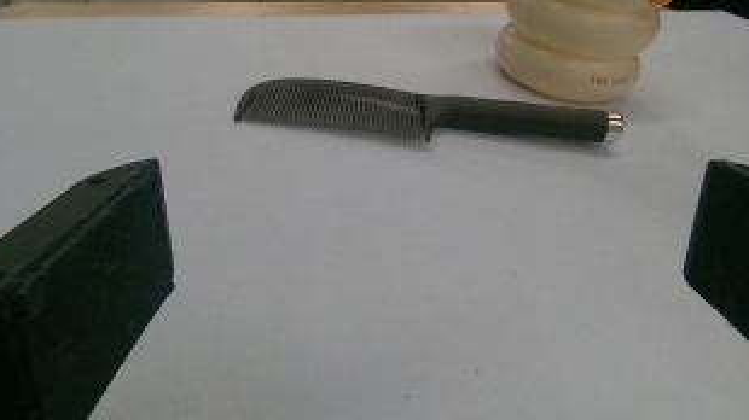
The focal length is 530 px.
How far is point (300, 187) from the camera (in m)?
0.237
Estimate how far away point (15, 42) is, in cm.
32.0
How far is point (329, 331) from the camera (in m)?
0.173
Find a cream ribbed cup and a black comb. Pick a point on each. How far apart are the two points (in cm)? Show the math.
Cream ribbed cup: pixel (588, 13), depth: about 32.6 cm
Black comb: pixel (428, 109), depth: about 29.8 cm
Difference across the image: about 12.1 cm
Depth difference = 32.6 - 29.8 = 2.8 cm
Total distance = sqrt(difference across the image^2 + depth difference^2) = sqrt(12.1^2 + 2.8^2) = 12.4 cm
